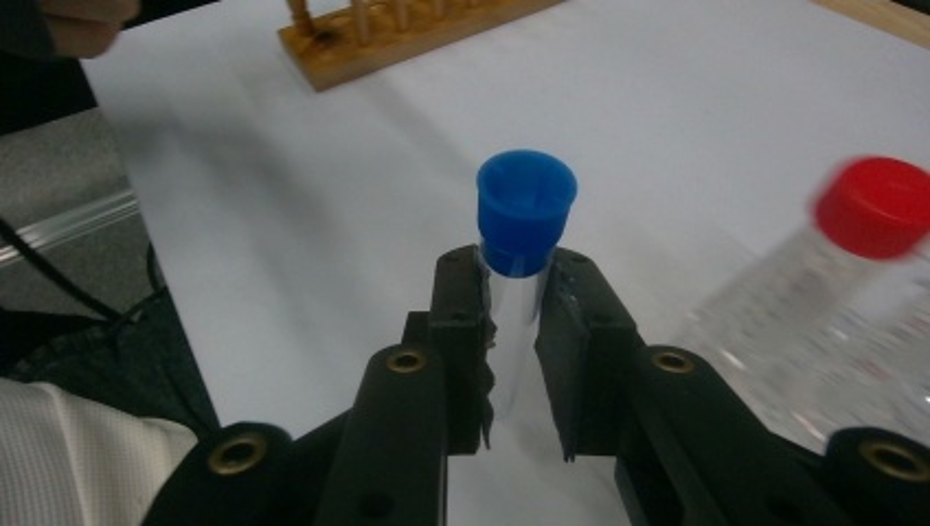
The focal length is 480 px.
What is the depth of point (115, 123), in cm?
31.4
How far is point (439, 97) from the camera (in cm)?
32.0
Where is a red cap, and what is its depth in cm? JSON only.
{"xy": [874, 202], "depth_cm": 9.2}
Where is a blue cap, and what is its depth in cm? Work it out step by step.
Pixel: (527, 187)
Edges: (479, 213), (566, 213)
Span in the image = 566 - 479 = 87 px
Actual span ≈ 1.2 cm
Distance from the camera = focal length · actual span / span in the image = 480 · 1.2 / 87 = 6.6 cm
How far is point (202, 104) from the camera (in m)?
0.32
